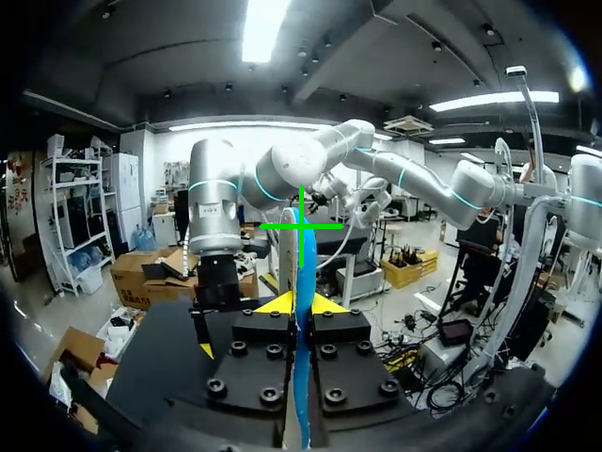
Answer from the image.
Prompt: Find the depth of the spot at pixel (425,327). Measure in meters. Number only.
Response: 1.33

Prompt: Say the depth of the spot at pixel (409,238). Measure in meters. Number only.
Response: 3.90

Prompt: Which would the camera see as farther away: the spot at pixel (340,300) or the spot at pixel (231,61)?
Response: spot at pixel (231,61)

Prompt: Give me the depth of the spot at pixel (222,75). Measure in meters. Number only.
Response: 2.86

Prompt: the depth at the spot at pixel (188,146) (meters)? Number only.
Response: 3.98

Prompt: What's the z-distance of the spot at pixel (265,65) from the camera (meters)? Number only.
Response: 2.75

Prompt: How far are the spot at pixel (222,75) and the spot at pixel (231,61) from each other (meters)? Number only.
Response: 0.53

